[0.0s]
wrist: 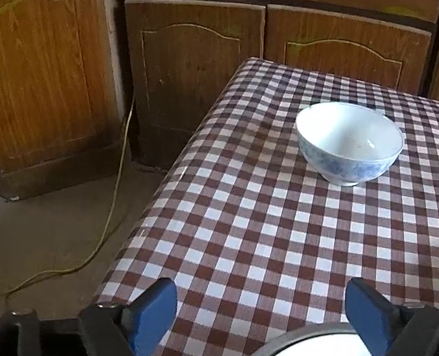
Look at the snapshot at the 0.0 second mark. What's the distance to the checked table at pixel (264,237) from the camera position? 39.3 centimetres
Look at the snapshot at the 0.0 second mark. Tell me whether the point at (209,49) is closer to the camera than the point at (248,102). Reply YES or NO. NO
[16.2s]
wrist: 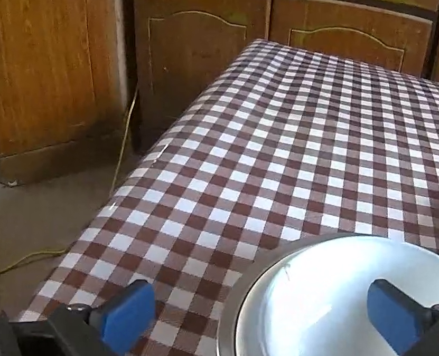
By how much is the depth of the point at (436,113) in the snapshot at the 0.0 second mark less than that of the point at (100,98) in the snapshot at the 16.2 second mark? 46.4 centimetres
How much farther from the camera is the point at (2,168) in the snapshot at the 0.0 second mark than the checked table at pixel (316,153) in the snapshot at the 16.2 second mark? 60.9 centimetres
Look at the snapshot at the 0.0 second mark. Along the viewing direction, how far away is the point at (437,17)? 67.7 centimetres
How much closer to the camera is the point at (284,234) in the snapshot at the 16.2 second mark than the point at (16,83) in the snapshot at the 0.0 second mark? 59.5 centimetres
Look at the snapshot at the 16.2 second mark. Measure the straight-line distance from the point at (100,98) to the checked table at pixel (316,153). 80.6 centimetres
